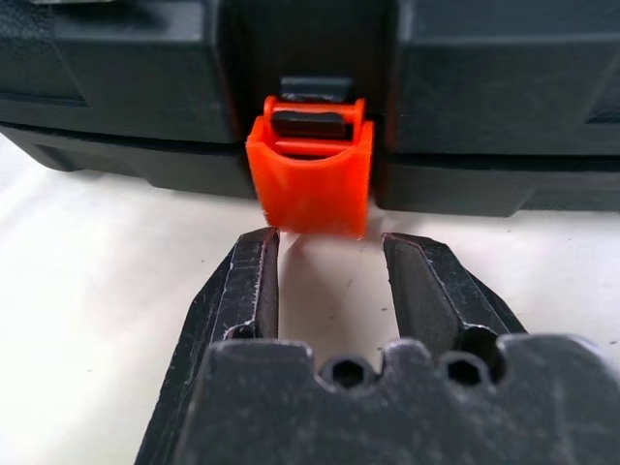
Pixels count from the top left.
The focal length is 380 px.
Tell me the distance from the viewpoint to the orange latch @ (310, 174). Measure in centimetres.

The depth is 8.3 cm.

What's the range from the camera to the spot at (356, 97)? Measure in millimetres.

Maybe 83 mm.

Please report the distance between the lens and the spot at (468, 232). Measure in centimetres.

11.0 cm, roughly.

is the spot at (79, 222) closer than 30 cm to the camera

yes

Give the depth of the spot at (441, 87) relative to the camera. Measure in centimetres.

About 6.7 cm from the camera.

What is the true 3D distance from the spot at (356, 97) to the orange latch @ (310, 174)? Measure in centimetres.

Straight line: 2.0 cm.

